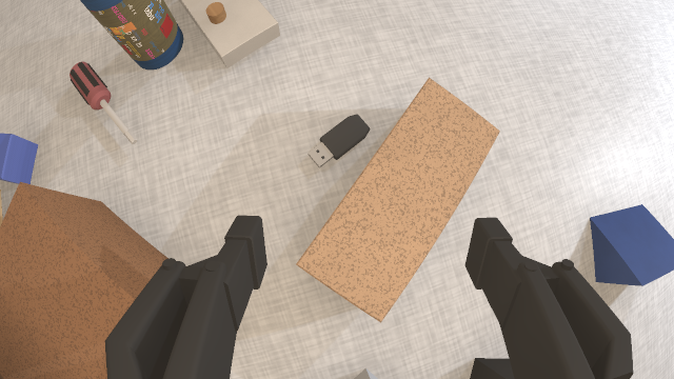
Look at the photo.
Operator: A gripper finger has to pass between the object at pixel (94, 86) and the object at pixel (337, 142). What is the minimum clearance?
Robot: 4.8 inches.
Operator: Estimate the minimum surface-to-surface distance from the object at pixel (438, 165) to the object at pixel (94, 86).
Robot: 5.5 inches.
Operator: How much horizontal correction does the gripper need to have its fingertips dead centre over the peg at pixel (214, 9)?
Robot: 7.3 inches.
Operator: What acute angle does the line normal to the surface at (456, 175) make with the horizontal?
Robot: 90°.
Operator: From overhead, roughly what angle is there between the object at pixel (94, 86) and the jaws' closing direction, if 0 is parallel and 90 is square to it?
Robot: 41°.
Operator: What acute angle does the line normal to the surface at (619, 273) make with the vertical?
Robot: 90°.
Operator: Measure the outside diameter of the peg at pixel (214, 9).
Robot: 0.5 inches.
